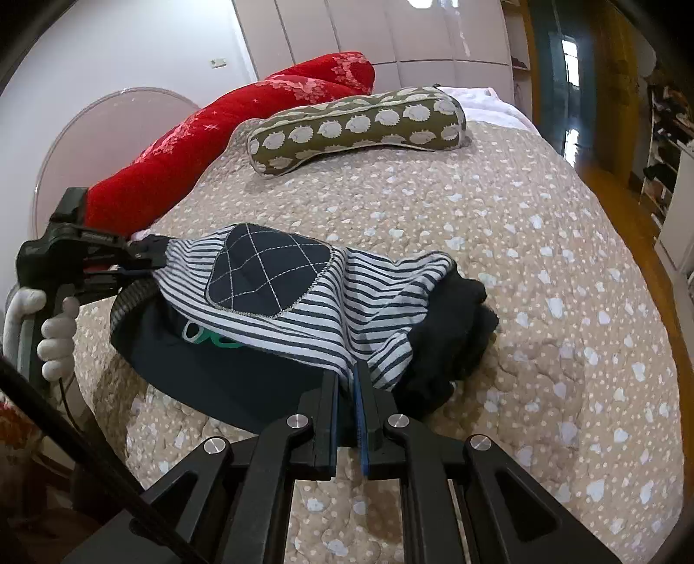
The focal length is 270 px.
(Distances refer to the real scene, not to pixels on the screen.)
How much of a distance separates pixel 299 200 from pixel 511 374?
324mm

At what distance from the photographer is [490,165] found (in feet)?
1.02

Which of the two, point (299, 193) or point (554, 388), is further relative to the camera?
point (299, 193)

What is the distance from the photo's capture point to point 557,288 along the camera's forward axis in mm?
161

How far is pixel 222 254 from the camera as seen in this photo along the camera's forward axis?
19.9 cm

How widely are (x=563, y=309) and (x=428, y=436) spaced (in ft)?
0.55

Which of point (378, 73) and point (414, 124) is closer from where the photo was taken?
point (414, 124)

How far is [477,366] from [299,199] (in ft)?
1.01

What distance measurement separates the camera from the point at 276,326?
0.447ft

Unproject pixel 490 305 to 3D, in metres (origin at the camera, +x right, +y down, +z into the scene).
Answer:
(0.107, 0.005, 0.172)

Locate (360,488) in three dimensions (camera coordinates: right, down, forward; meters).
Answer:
(0.010, 0.102, 0.117)

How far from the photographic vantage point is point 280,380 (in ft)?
0.50

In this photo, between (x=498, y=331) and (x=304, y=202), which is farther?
(x=304, y=202)

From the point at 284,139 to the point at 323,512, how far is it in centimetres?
50.2

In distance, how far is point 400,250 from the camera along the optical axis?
0.761 feet

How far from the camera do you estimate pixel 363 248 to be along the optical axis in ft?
0.81

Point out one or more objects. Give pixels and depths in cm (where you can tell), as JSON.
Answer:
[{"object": "long red cushion", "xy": [206, 134], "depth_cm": 53.2}, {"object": "wooden floor", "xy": [642, 242]}, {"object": "beige spotted quilt", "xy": [542, 260], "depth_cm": 17.9}, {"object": "pants", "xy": [347, 303]}]

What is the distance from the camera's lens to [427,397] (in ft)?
0.40
